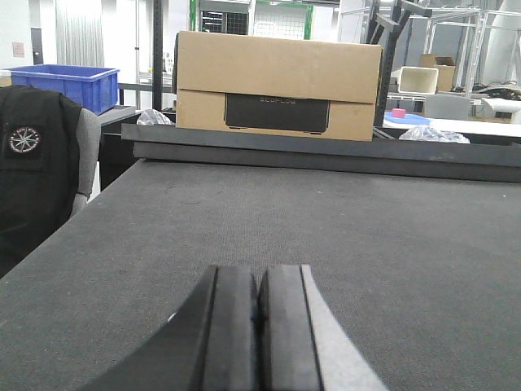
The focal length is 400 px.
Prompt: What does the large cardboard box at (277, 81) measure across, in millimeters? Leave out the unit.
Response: 213

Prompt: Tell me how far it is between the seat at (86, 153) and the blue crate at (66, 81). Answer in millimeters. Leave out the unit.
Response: 546

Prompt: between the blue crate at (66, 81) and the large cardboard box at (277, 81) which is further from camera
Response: blue crate

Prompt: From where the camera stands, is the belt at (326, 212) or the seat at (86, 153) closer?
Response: belt

